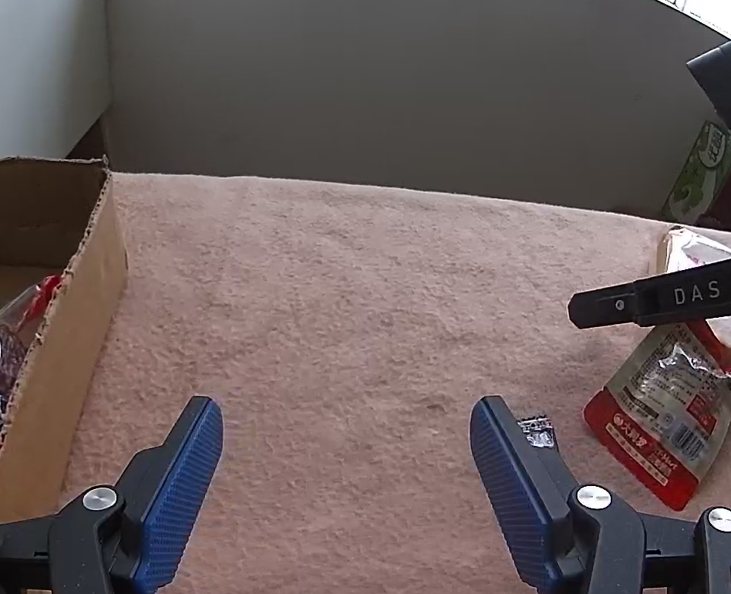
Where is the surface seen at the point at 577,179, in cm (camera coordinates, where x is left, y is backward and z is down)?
(-41.4, -83.6, -22.4)

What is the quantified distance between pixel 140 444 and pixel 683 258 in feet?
1.090

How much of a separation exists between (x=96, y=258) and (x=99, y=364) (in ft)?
0.169

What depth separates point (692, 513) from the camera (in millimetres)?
173

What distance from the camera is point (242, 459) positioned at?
6.80 inches

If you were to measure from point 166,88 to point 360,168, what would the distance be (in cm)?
35.3

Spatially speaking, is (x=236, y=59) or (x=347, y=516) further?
(x=236, y=59)

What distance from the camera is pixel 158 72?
631 millimetres

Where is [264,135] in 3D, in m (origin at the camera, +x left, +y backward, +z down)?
(0.165, -0.731, -0.264)

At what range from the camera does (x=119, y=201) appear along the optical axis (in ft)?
0.873

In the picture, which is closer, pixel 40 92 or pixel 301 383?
pixel 301 383

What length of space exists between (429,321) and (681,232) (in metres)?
0.212

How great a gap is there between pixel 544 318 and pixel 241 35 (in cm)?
60.4

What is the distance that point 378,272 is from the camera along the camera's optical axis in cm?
25.9

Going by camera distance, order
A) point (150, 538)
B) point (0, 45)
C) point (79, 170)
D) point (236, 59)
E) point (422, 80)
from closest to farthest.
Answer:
point (150, 538)
point (79, 170)
point (0, 45)
point (236, 59)
point (422, 80)

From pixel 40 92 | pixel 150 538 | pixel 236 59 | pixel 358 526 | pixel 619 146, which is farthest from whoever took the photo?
pixel 619 146

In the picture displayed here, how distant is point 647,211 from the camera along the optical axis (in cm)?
90.7

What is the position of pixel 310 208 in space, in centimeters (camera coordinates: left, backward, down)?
(3.4, -29.0, -5.5)

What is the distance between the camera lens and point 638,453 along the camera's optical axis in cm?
19.8

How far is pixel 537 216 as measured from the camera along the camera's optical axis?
327mm

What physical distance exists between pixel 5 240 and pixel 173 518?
218 mm

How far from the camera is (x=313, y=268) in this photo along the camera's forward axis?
9.97 inches

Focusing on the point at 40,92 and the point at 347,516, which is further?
the point at 40,92
